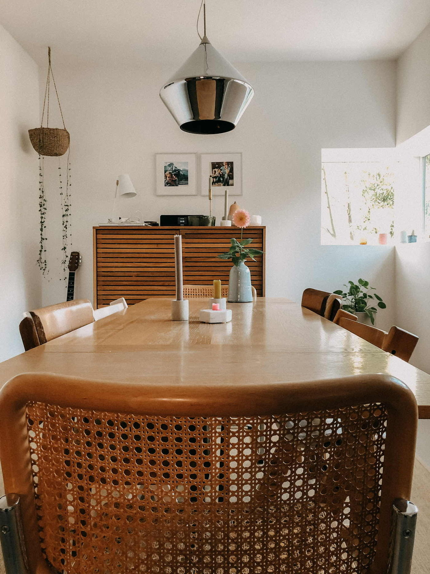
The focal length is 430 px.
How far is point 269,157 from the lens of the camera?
4.84 m

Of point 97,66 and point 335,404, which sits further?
point 97,66

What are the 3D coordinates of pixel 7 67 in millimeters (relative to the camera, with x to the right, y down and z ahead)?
(-1980, -2089, 4086)

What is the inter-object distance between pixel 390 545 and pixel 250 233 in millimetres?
3938

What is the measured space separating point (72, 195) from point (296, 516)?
484 centimetres

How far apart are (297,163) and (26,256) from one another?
3126 millimetres

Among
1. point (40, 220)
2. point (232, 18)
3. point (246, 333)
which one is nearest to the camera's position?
point (246, 333)

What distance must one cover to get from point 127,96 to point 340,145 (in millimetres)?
2442

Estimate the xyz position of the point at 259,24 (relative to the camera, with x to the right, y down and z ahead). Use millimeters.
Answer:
(408, -2425, 3969)

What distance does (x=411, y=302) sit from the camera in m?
4.41

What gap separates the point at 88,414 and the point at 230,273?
6.20 ft

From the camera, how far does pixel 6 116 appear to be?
13.4 ft

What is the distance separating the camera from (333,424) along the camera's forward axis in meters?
0.44

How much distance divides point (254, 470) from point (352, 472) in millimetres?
107

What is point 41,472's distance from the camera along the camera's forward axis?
475 mm

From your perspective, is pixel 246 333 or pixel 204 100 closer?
pixel 246 333

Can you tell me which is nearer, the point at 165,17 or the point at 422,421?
the point at 422,421

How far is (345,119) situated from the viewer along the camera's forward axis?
4793 millimetres

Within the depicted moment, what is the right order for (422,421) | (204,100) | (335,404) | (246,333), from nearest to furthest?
(335,404), (246,333), (204,100), (422,421)

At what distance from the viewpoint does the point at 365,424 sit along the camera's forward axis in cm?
45

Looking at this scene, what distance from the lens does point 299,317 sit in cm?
174

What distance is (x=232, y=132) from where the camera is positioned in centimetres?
476

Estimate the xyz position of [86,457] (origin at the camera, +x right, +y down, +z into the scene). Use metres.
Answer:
(-0.14, 0.18, 0.45)
